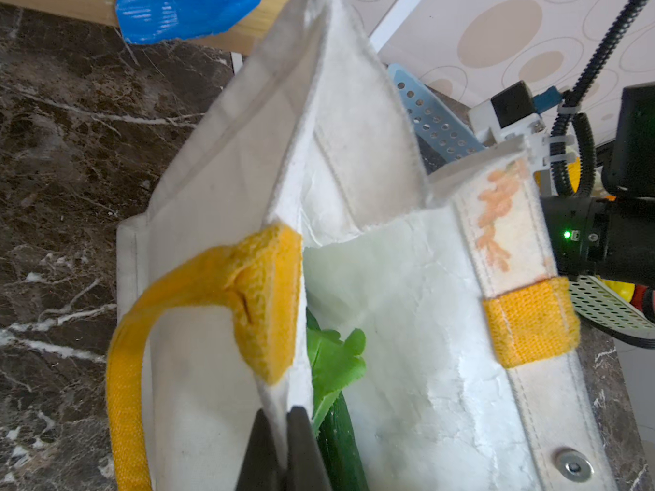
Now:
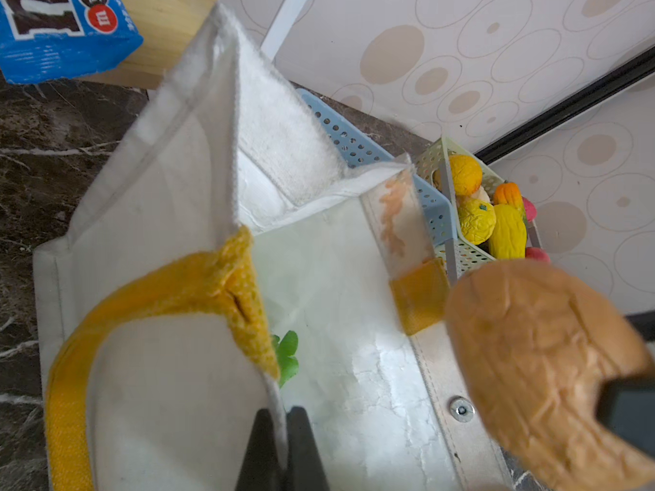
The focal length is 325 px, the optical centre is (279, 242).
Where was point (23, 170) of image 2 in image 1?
[115, 136]
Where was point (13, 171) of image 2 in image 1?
[106, 136]
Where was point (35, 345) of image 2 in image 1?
[115, 309]
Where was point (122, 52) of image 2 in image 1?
[239, 13]
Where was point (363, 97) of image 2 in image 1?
[454, 82]
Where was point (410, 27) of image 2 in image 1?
[527, 2]
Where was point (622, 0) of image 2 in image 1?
out of view
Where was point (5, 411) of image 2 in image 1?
[87, 368]
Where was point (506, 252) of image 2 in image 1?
hidden
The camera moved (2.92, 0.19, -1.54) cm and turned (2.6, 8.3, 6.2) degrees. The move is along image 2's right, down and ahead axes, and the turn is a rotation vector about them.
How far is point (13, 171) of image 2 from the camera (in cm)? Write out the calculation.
Match in image 1: (106, 136)
Lens distortion: small, but non-square pixels can throw off triangulation
Depth ≈ 27.4 cm
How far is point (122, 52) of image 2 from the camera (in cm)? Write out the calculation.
Match in image 1: (239, 13)
Lens distortion: small, but non-square pixels can throw off triangulation
Depth ≈ 16.5 cm
